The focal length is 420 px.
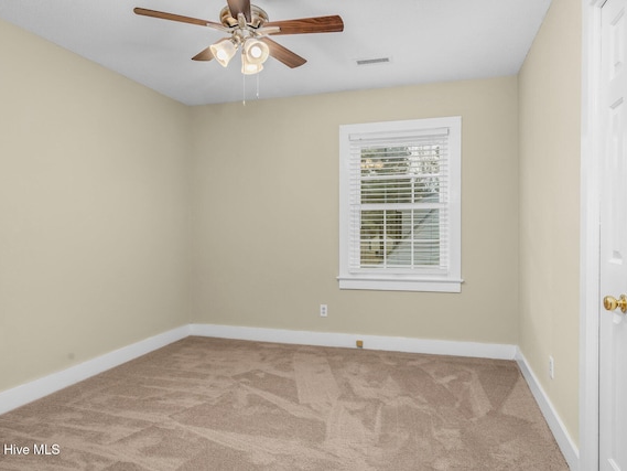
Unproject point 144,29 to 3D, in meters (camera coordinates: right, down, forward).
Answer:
(-1.18, -1.45, 2.92)

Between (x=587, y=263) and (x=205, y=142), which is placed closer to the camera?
(x=587, y=263)

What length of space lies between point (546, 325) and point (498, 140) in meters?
1.88

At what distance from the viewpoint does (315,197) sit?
435cm

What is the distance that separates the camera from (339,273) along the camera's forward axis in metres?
4.28

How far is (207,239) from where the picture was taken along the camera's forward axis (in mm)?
4722

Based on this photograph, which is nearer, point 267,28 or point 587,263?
point 587,263

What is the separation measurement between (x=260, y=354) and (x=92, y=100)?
2.69 m

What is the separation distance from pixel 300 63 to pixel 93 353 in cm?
284

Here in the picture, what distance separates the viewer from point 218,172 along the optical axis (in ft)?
15.3

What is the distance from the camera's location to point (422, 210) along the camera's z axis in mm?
4086

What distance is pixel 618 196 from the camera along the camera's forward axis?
1.62 m

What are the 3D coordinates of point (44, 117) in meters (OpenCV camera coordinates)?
(-1.98, -0.87, 3.05)

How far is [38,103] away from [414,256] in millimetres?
3400

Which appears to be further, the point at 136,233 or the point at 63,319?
the point at 136,233

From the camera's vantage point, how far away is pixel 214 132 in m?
4.68

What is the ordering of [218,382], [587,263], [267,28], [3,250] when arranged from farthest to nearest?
[218,382] > [3,250] > [267,28] > [587,263]

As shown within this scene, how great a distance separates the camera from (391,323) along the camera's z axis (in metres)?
4.15

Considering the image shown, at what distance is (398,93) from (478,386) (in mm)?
2753

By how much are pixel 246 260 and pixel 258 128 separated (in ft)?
4.76

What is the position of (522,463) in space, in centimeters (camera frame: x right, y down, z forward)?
(107, 117, 214)

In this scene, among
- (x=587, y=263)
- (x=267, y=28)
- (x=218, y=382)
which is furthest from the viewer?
(x=218, y=382)

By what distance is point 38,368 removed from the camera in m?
2.99
